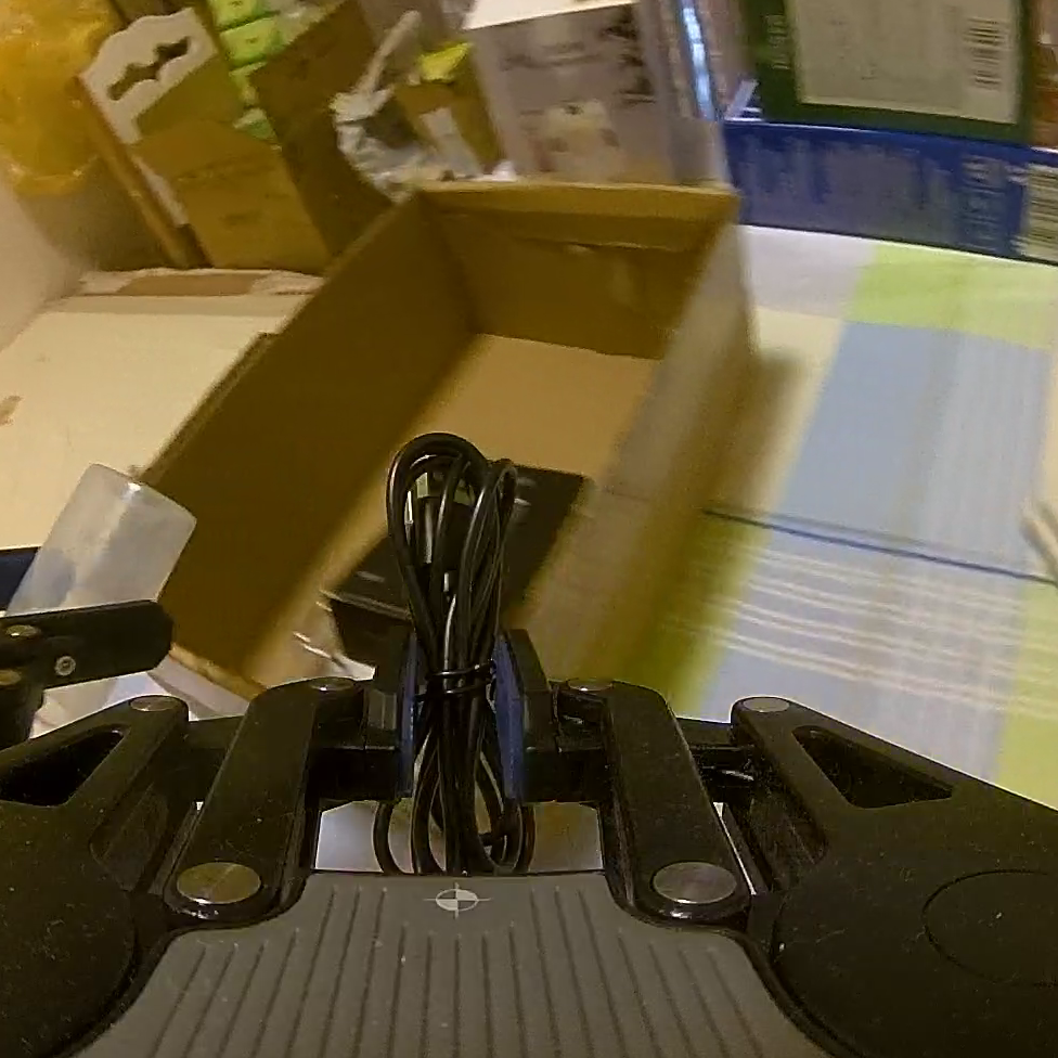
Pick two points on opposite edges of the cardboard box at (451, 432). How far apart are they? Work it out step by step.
Physical span ≈ 28.8 cm
Edge pixels: (175, 439), (732, 425)
Span in the image = √((732 − 175)² + (439 − 425)²) = 557 px
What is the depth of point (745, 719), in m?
0.085
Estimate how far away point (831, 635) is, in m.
0.345
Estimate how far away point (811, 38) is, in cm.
43.5
